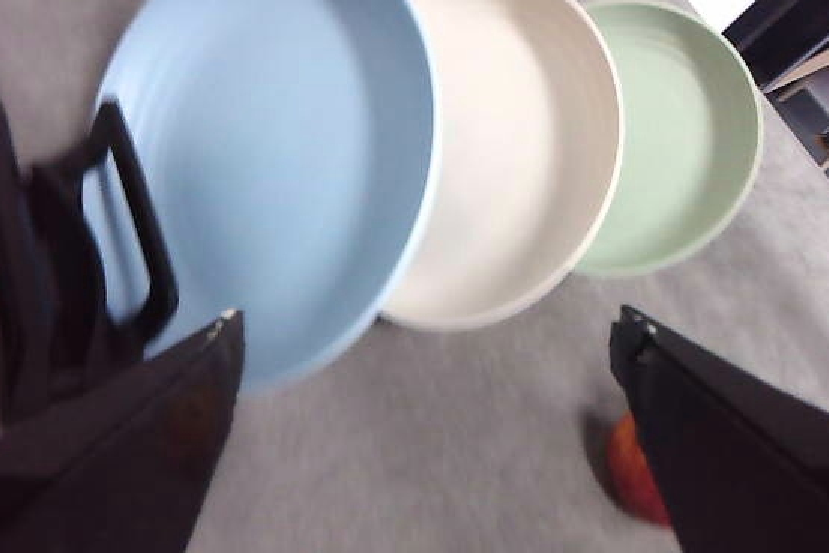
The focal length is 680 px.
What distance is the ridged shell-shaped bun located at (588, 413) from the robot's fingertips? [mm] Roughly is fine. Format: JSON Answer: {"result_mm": null}
